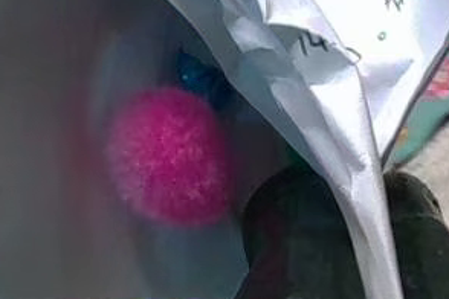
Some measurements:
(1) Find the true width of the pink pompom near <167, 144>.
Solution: about 2.0 cm
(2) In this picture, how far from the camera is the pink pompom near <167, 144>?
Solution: about 10.3 cm
